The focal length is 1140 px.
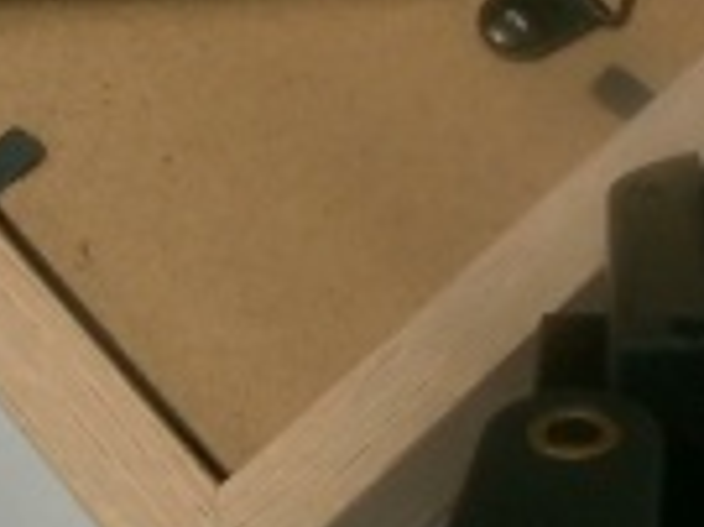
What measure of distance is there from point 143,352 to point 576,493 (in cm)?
4.4

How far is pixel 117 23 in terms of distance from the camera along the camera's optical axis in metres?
0.109

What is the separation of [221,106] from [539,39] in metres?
0.029

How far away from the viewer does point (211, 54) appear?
0.347ft

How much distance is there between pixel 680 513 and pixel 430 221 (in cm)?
3.4

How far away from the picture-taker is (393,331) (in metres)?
0.092

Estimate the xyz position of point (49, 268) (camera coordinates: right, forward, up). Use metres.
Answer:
(-0.024, 0.100, 0.000)

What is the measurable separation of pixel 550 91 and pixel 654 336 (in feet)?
0.118

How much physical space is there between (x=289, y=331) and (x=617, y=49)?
0.038 m

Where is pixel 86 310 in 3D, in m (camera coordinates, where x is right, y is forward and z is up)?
(-0.021, 0.098, -0.004)

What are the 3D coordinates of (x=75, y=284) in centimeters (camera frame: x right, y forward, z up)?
(-2.2, 9.9, -0.2)

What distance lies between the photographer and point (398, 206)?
0.097 m

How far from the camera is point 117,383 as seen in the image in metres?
0.092

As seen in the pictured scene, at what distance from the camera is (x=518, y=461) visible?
66 millimetres

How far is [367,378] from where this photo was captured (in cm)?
8.7

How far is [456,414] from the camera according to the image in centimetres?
8.6

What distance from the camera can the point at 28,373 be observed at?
95mm

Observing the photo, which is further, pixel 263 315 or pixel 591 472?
pixel 263 315
